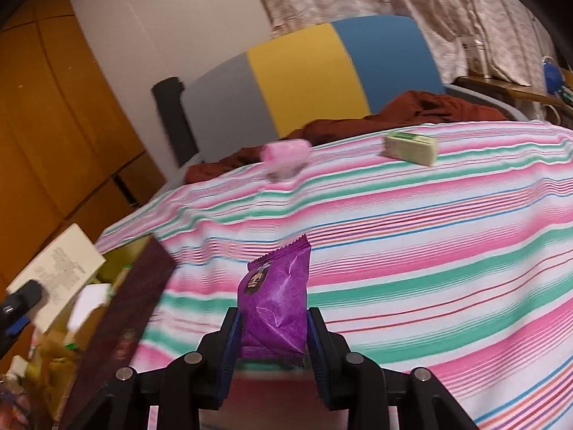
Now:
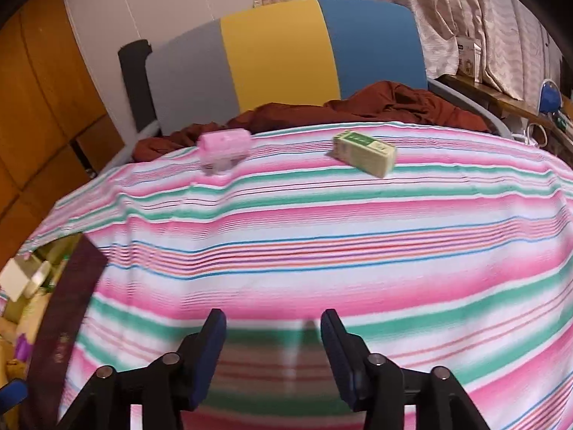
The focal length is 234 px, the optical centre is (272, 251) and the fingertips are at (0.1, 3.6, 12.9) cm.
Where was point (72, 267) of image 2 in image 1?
[136, 274]
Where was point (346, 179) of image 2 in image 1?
[399, 170]
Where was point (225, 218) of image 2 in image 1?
[302, 211]
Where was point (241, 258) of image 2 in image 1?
[326, 236]
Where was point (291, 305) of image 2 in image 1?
[380, 264]
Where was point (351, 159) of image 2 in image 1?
[401, 154]
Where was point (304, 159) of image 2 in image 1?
[360, 160]
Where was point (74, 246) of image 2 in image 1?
[137, 256]
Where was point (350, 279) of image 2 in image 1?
[427, 239]
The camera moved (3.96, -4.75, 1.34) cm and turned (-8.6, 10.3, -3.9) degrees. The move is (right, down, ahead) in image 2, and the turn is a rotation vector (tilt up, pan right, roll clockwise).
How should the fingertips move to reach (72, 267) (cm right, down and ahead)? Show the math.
Same point in image 1: (136, 274)
Lens distortion: too large to triangulate
Depth ≈ 18.8 cm
Right of the camera ≈ -22.1 cm
Down from the camera ≈ 1.8 cm
From the fingertips = (right, down, depth) - fingertips = (-22.1, 1.8, 18.8) - (0.1, 3.6, 12.9) = (-22.2, -1.8, 5.9) cm
If I closed now, would that point be between the fingertips? no
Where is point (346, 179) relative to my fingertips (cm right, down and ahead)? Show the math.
Same point in image 1: (399, 170)
Lens distortion: too large to triangulate
Depth ≈ 23.4 cm
Right of the camera ≈ 8.0 cm
Down from the camera ≈ -7.8 cm
From the fingertips = (right, down, depth) - fingertips = (8.0, -7.8, 23.4) - (0.1, 3.6, 12.9) = (7.9, -11.4, 10.5) cm
If I closed now, would that point be between the fingertips? no
